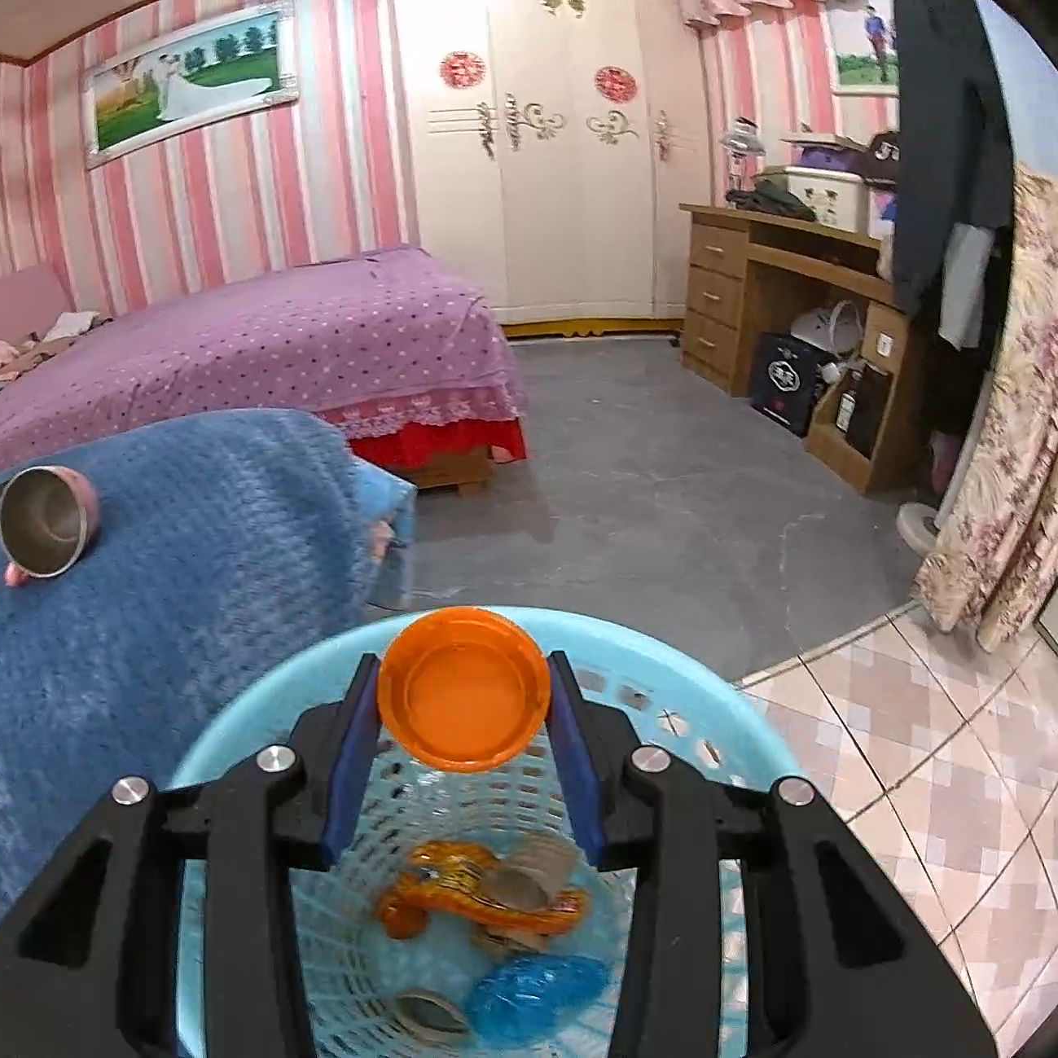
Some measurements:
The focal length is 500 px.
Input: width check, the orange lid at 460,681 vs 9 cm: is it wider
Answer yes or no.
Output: no
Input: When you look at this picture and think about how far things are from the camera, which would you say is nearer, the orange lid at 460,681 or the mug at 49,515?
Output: orange lid
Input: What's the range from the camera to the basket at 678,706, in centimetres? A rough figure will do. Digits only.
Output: 20
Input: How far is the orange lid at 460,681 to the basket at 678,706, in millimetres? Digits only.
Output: 132
